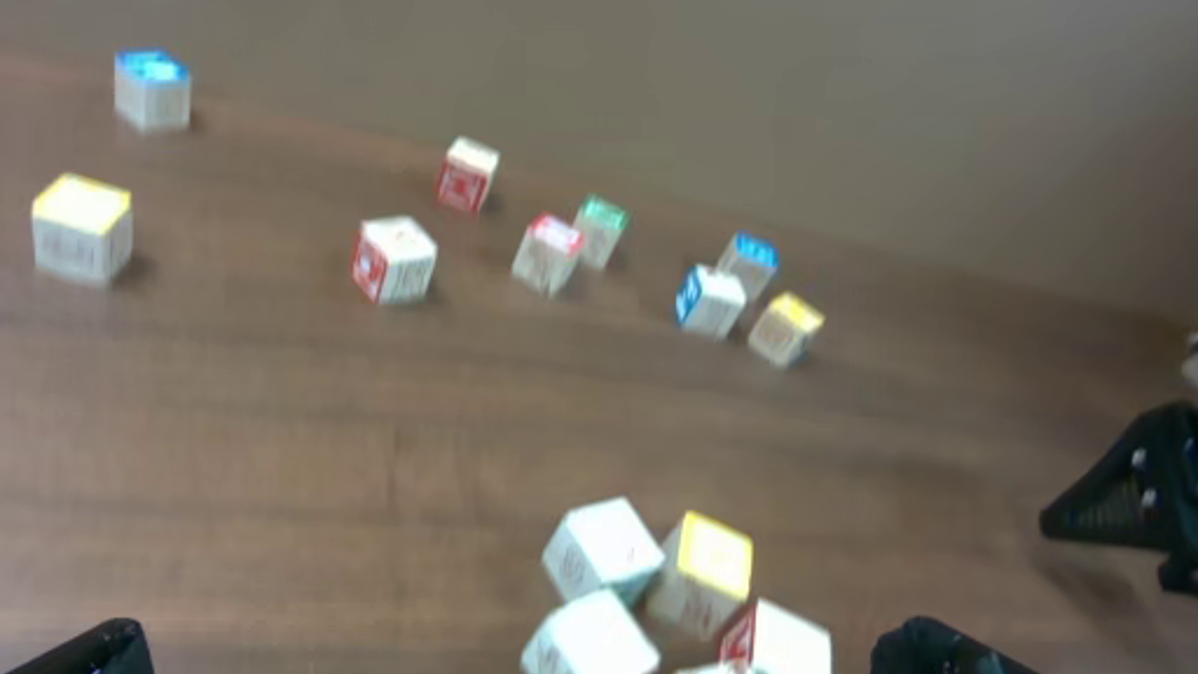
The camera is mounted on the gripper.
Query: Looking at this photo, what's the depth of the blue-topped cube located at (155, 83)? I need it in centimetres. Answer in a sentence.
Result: In this image, the depth of the blue-topped cube located at (155, 83) is roughly 42.7 centimetres.
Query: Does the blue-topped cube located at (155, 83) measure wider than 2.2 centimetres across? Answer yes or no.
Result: yes
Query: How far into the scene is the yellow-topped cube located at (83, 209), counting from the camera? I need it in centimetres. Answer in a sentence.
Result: The yellow-topped cube located at (83, 209) is at a depth of 32.4 centimetres.
